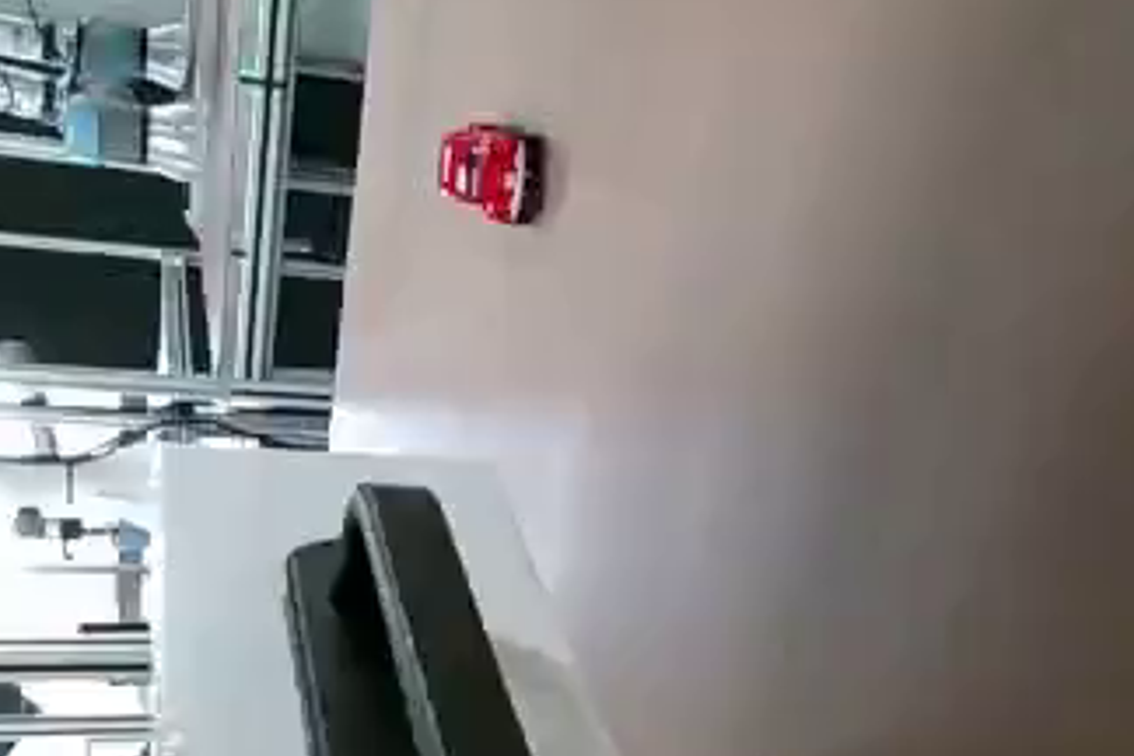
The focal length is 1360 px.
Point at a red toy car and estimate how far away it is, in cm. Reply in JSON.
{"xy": [491, 159], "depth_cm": 70.0}
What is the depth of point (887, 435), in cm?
37.6
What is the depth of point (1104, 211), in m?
0.294
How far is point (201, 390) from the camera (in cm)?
204.1
